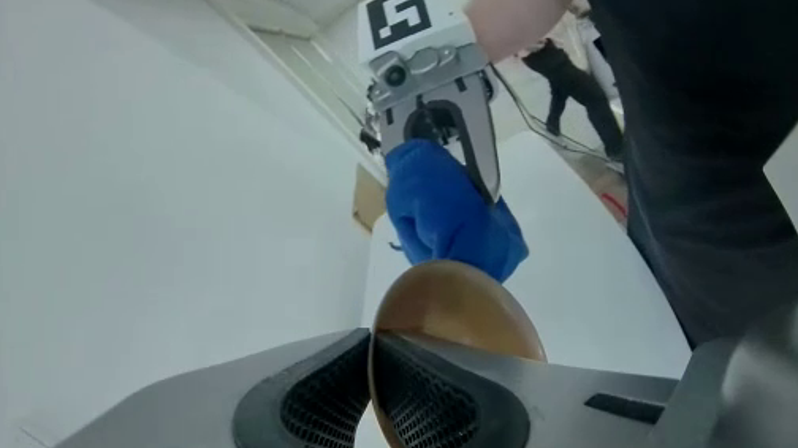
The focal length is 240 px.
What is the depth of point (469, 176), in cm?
15.3
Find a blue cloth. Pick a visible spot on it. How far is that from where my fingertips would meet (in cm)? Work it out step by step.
Where the fingertips would meet: at (382, 323), depth ~ 11.0 cm
Blue cloth: at (440, 216), depth ~ 14.7 cm
Forward = object depth - fingertip depth = 14.7 - 11.0 = 3.7 cm
Right of the fingertips ~ 3.9 cm
Down from the fingertips ~ -5.2 cm
Total distance = sqrt(forward**2 + right**2 + down**2) = sqrt(3.7**2 + 3.9**2 + (-5.2)**2) = 7.5 cm
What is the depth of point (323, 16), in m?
4.07
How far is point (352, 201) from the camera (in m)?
1.25
